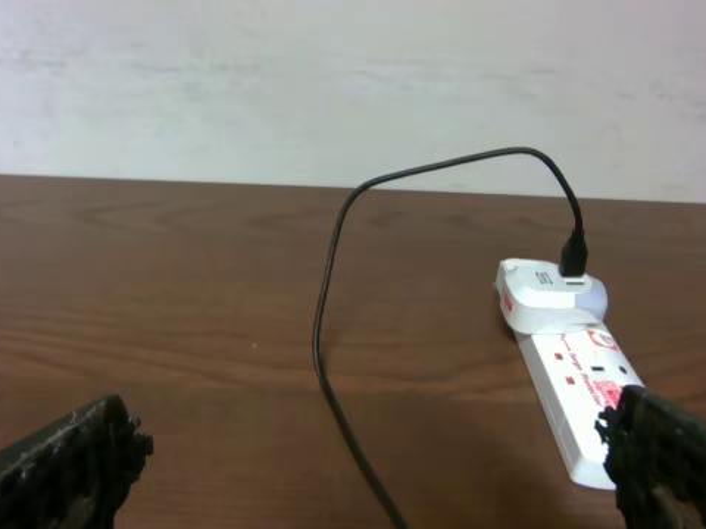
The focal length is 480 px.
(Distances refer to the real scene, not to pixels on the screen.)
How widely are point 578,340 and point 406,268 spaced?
0.171 metres

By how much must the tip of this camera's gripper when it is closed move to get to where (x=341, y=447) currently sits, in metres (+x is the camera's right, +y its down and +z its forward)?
(-0.008, 0.074, 0.187)

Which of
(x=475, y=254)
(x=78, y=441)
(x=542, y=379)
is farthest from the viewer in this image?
(x=475, y=254)

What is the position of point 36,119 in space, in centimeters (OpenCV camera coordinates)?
(-38.2, -17.5, 57.7)

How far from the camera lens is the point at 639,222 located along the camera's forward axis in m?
0.534

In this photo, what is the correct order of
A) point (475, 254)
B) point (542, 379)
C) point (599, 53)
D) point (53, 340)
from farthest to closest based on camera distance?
1. point (599, 53)
2. point (475, 254)
3. point (53, 340)
4. point (542, 379)

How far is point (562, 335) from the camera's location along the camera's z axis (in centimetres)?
32.6

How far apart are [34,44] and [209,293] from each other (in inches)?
14.85

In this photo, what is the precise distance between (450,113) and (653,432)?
0.527 metres

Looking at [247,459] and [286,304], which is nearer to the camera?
[247,459]

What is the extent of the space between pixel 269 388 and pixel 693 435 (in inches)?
10.95

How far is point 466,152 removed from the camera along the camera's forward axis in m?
0.583

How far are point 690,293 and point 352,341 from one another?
0.309m

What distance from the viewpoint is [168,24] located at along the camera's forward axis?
51.9cm

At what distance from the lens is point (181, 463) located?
0.897 feet

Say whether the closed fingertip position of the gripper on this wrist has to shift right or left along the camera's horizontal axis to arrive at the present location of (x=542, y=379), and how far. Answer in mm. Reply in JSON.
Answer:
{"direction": "right", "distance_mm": 123}

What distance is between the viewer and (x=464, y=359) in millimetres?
345

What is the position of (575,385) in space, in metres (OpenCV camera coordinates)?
(0.137, 0.075, 0.289)

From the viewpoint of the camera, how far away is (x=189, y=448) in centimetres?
28.2

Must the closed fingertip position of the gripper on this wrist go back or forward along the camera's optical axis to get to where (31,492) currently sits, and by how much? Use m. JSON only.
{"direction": "back", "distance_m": 0.028}

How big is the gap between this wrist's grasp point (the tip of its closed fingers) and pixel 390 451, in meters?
0.200

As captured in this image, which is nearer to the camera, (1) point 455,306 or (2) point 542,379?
(2) point 542,379

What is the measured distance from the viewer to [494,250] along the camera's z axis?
47.5 cm

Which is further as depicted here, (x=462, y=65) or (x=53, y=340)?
(x=462, y=65)

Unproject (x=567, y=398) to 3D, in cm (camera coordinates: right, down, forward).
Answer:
(12.8, 8.1, 28.2)

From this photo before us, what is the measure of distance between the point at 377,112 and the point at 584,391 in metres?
0.393

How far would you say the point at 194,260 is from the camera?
18.08 inches
